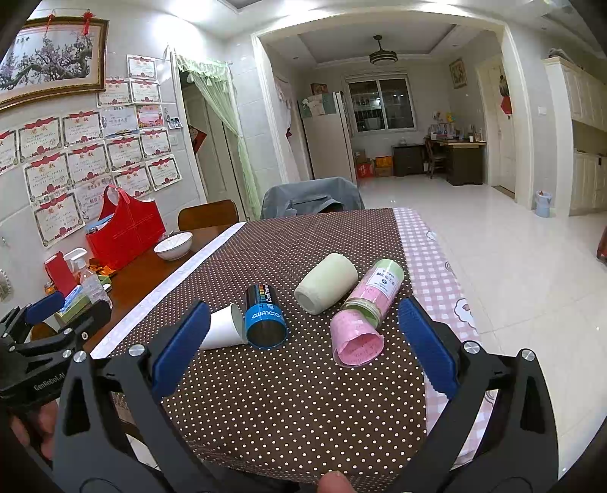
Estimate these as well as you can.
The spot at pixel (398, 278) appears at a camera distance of 15.0 in.
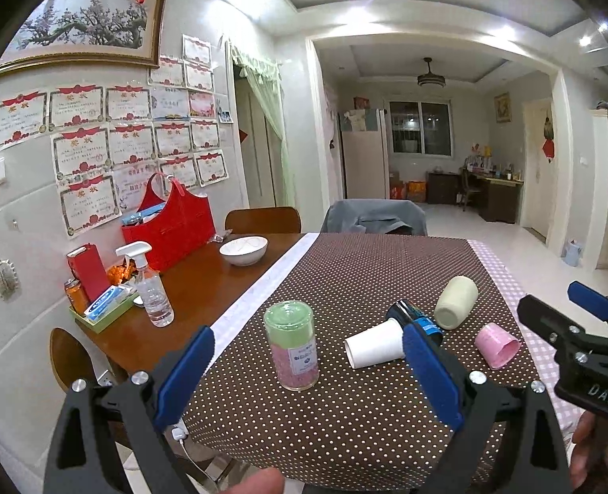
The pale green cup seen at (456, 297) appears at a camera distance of 15.7 in.
